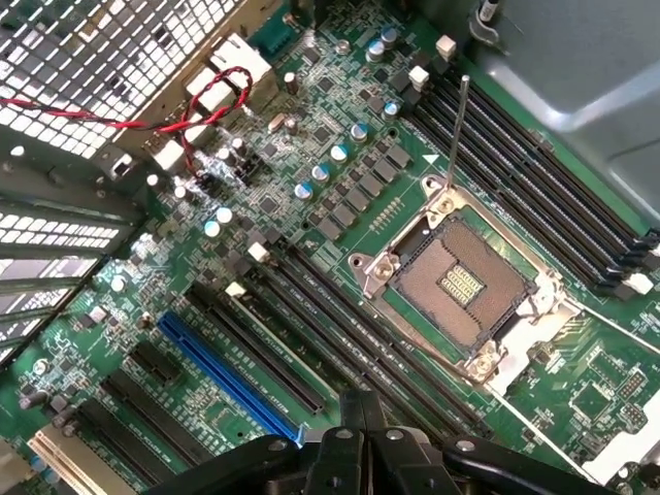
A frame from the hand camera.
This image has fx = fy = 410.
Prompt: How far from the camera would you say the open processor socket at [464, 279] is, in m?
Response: Roughly 0.211 m from the viewpoint.

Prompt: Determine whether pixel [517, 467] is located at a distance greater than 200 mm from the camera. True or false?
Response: false

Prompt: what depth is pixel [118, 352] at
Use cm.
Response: Approximately 21.0 cm.

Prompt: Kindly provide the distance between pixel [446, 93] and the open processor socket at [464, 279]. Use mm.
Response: Estimated: 97 mm.

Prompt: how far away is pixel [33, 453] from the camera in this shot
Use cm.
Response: I'd estimate 20.8 cm.

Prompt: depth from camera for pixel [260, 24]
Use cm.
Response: It's 19.7 cm away.

